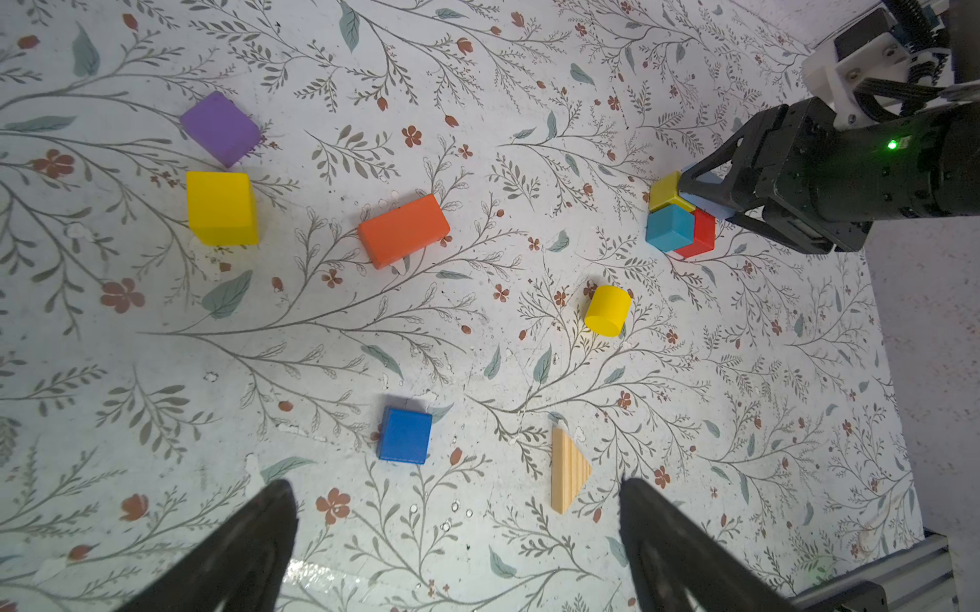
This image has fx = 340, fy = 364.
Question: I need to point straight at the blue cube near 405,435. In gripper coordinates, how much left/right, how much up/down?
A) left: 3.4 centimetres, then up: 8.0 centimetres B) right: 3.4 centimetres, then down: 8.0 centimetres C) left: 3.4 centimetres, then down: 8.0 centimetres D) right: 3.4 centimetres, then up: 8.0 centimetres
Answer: C) left: 3.4 centimetres, then down: 8.0 centimetres

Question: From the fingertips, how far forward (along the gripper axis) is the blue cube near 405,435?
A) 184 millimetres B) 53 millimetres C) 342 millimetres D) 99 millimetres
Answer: D) 99 millimetres

